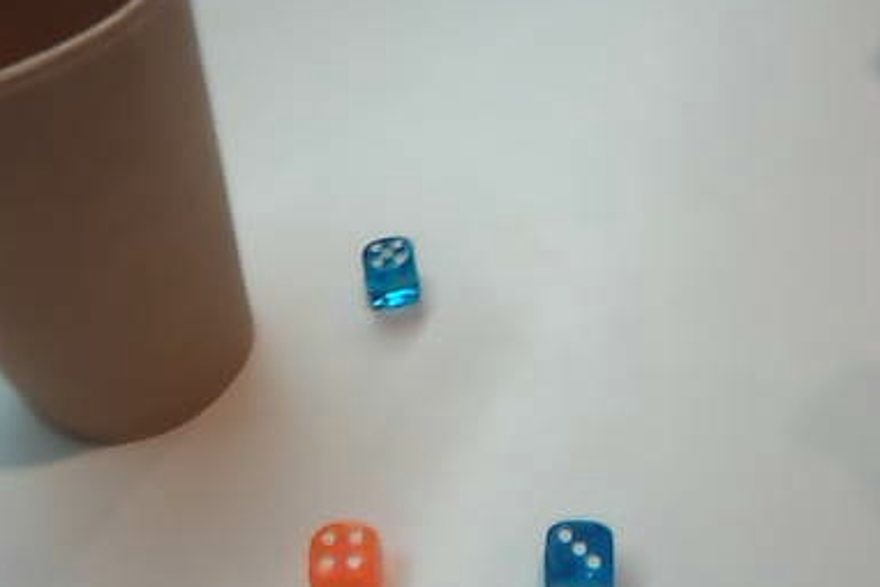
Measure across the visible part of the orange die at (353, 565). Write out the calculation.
Actual size ~ 1.2 cm
Edge pixels: (310, 565), (382, 565)
Size in pixels = 382 - 310 = 72 px
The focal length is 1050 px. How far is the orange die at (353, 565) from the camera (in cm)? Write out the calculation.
Distance from the camera = focal length * actual size / size in pixels = 1050 * 1.2 / 72 = 17.5 cm
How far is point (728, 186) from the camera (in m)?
0.25
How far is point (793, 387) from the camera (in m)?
0.21
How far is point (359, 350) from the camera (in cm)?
22.9
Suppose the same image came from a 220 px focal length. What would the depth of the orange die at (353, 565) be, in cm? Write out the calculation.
Distance from the camera = focal length * actual size / size in pixels = 220 * 1.2 / 72 = 3.7 cm
